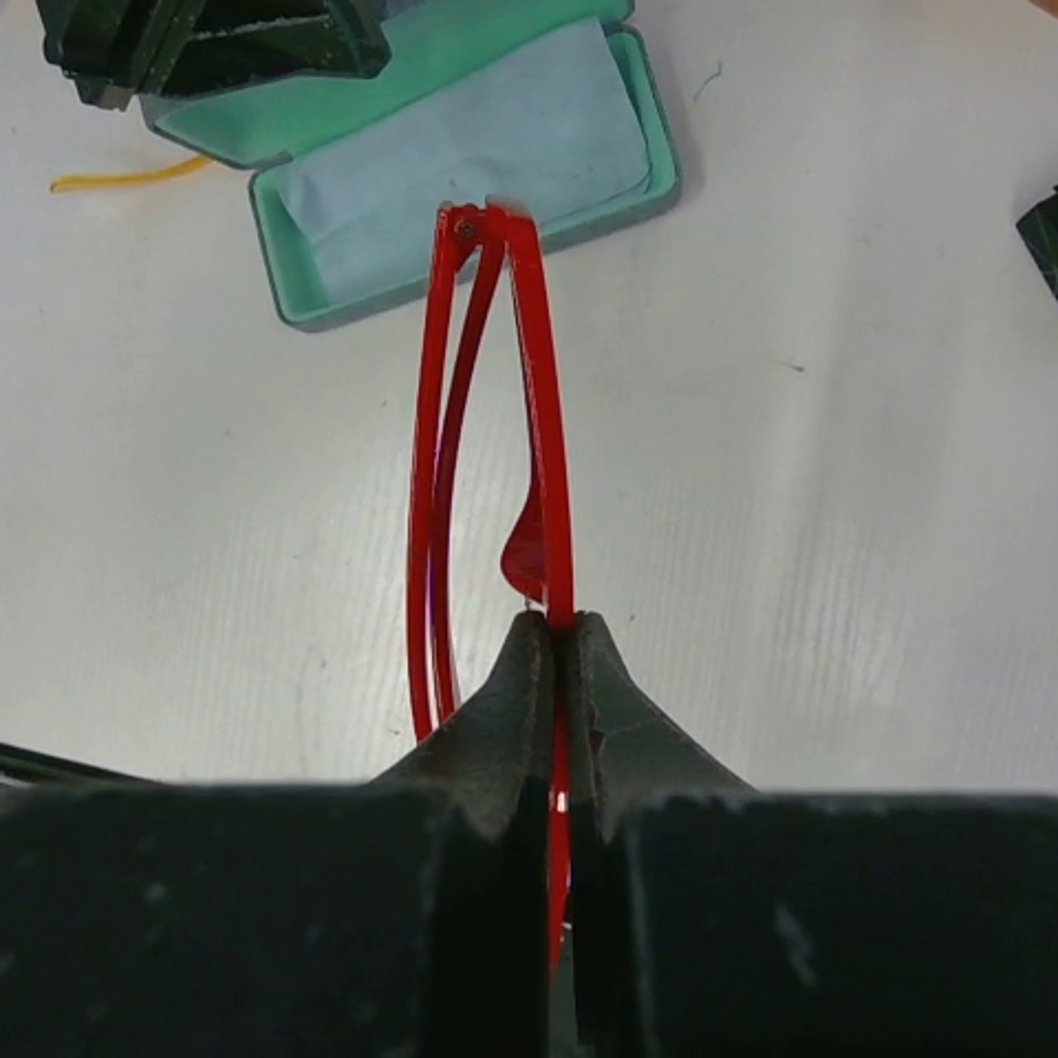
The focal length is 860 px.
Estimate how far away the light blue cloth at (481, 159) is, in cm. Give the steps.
Physical span ≈ 13.7 cm
Endpoints: (307, 237), (627, 95)
Span in pixels = √((627 - 307)² + (237 - 95)²) = 350 px
Depth = focal length × physical span / span in pixels = 860 × 13.7 / 350 = 33.7 cm
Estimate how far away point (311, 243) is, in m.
0.345
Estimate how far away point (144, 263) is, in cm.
36.0
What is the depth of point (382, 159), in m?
0.339
